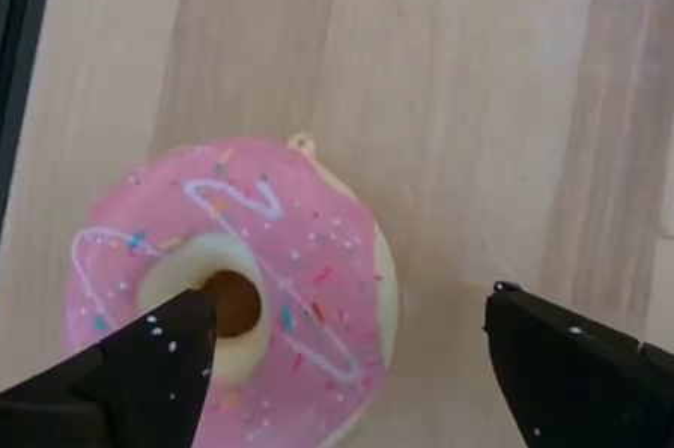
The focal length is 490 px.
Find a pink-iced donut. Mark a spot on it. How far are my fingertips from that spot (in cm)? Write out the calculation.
Where the fingertips would meet: pixel (349, 300), depth ≈ 10.9 cm
Pink-iced donut: pixel (235, 208), depth ≈ 11.0 cm
Forward = object depth - fingertip depth = 11.0 - 10.9 = 0.1 cm
Right of the fingertips ≈ -2.6 cm
Down from the fingertips ≈ -2.1 cm
Distance = √(forward² + right² + down²) = √(0.1² + (-2.6)² + (-2.1)²) = 3.3 cm
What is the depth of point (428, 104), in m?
0.135
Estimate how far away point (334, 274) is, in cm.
10.7
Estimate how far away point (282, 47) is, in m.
0.142
